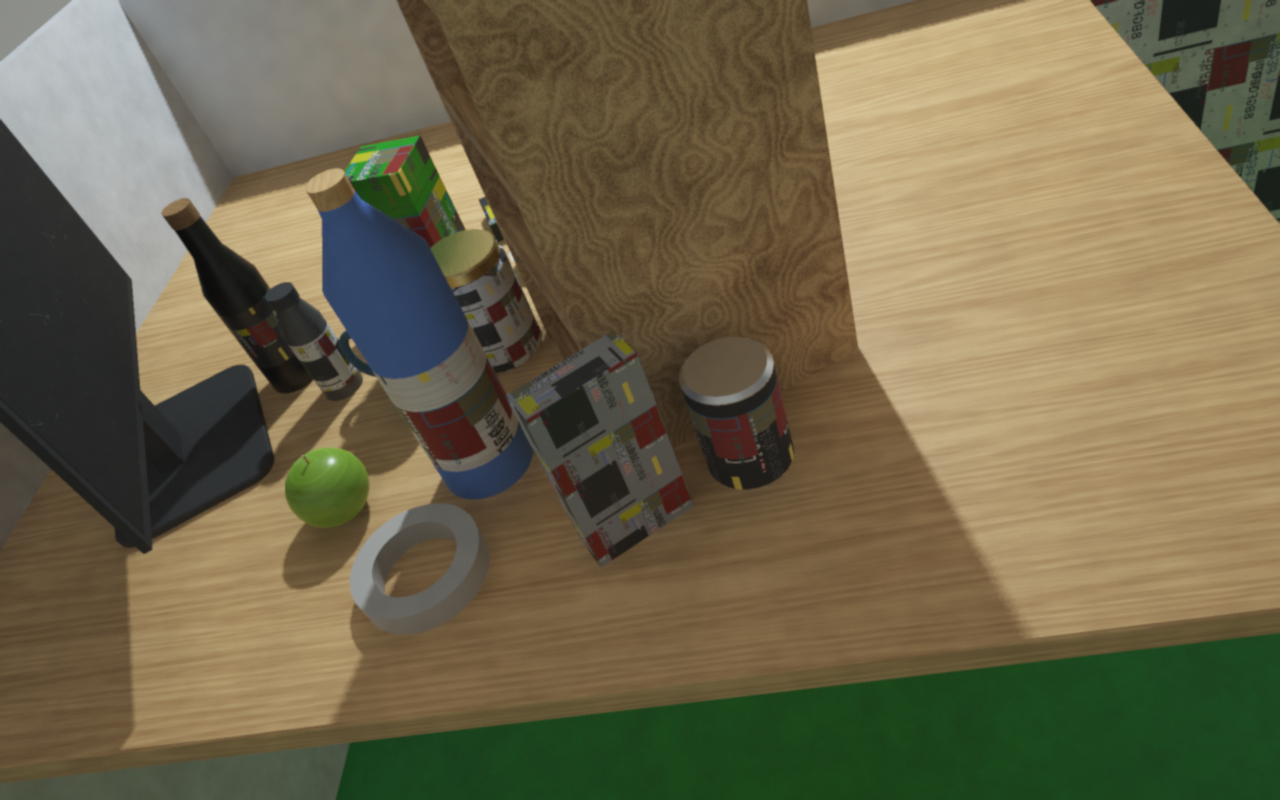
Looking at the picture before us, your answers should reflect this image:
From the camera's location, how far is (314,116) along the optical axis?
143.3cm

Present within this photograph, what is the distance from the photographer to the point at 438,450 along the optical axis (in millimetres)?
793

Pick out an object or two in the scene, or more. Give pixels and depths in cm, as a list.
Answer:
- bottle (417,341): 71.2 cm
- monitor (97,379): 84.4 cm

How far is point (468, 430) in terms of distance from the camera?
2.558ft

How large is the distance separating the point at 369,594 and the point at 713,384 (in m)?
0.33

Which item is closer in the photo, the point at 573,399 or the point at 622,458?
the point at 573,399

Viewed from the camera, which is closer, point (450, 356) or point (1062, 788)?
point (450, 356)

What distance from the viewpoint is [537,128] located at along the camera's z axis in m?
0.60

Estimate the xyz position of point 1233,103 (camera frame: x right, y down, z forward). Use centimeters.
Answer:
(104.3, -52.1, 162.1)

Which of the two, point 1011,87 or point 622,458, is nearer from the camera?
point 622,458

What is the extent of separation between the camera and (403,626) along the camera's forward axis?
74.1cm

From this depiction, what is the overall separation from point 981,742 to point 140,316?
50.40 inches

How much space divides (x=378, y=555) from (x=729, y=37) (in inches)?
19.72

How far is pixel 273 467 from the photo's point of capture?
94.9 cm

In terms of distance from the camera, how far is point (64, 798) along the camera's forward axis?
3.269 feet

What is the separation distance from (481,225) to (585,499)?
0.59 metres

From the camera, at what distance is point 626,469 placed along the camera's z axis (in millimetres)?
699

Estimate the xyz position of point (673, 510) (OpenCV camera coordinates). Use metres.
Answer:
(0.027, 0.090, 0.751)
